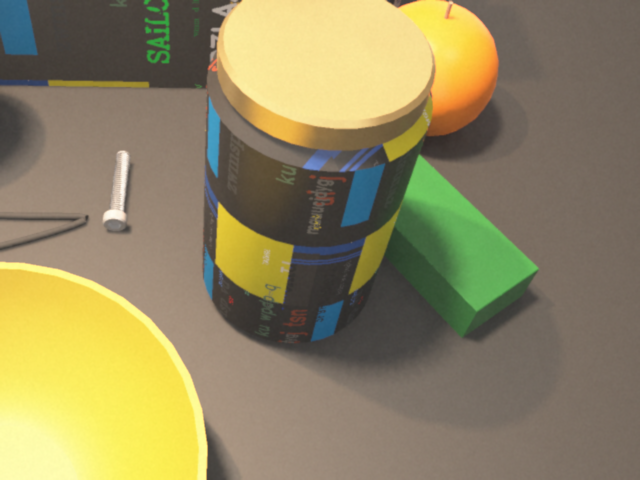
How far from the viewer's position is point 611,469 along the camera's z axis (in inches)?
14.18

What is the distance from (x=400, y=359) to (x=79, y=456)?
15.7 cm

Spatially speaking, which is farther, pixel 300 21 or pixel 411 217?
pixel 411 217

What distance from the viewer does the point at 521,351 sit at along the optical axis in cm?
39.3

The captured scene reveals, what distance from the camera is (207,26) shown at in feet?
1.439

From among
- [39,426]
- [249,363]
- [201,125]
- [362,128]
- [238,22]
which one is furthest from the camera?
[201,125]

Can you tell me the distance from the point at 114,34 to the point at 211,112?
181 mm

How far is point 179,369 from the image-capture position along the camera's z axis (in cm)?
30.1

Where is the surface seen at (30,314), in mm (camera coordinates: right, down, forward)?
(-126, 32, 328)

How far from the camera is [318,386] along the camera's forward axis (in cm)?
36.5

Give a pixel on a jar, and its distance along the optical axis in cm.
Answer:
(308,158), 26.9 cm

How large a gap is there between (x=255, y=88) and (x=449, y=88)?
0.629 feet

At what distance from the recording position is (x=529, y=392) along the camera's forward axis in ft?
1.243

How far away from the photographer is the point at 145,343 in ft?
1.029

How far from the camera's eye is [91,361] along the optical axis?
0.330 metres

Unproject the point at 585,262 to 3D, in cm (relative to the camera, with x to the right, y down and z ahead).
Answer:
(15.3, 1.3, 43.5)

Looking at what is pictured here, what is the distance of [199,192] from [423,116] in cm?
17.5

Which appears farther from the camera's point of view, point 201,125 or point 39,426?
point 201,125
